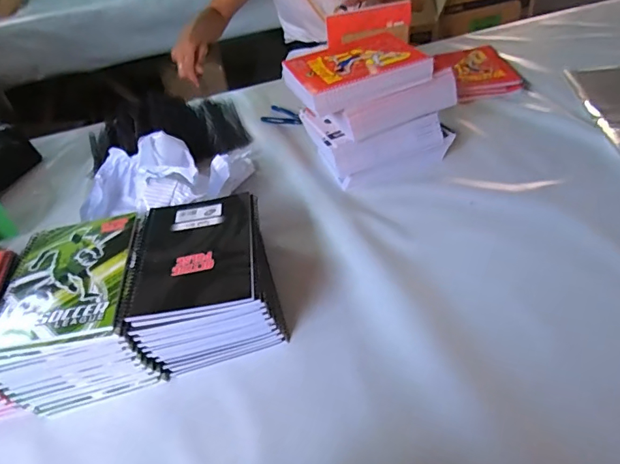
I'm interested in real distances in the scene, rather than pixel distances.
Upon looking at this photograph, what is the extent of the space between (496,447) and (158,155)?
0.682 metres

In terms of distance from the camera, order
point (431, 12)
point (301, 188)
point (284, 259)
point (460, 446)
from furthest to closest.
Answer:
point (431, 12)
point (301, 188)
point (284, 259)
point (460, 446)

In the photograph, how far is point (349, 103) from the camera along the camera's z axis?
66.1 centimetres

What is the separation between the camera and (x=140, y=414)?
51.8 centimetres

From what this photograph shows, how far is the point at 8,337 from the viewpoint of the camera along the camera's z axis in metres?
0.497

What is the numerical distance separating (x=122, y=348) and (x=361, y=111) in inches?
18.45

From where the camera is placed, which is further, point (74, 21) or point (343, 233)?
point (74, 21)

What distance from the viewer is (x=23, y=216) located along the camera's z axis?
835 mm

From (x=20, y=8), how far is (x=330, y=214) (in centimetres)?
203.0

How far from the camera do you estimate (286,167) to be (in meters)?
0.859

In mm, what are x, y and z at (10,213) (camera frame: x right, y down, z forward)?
(-568, -35, 829)

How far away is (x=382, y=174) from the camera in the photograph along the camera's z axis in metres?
0.751

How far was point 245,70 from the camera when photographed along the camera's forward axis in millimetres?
2534

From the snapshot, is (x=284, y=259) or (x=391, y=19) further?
(x=391, y=19)

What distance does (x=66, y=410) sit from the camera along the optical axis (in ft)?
1.744

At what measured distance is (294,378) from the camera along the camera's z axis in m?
0.531

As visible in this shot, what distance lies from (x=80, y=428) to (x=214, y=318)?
0.209 m

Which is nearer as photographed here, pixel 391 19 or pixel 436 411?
pixel 436 411

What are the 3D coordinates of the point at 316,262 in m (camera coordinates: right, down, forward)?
(0.010, 0.045, 0.652)

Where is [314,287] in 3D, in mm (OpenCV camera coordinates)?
(6, 79, 623)

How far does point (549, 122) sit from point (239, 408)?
30.77 inches

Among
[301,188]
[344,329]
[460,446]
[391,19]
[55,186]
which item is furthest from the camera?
[391,19]

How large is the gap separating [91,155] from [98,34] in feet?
4.309
